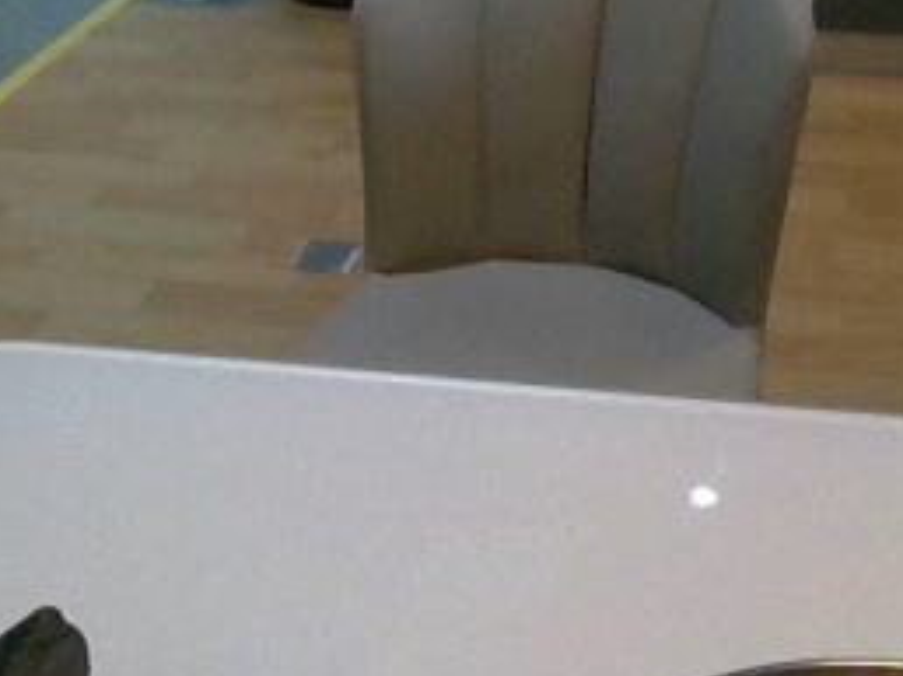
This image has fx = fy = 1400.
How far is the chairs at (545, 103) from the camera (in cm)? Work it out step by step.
Physical size ≈ 45.5 cm
Opposite edges: (357, 80), (798, 135)
Apparent size = √((798 − 357)² + (135 − 80)²) = 444 px
Distance = focal length × physical size ÷ apparent size = 1400 × 45.5 ÷ 444 = 143.5 cm
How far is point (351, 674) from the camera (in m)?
0.610
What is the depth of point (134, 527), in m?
0.697
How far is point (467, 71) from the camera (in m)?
1.488
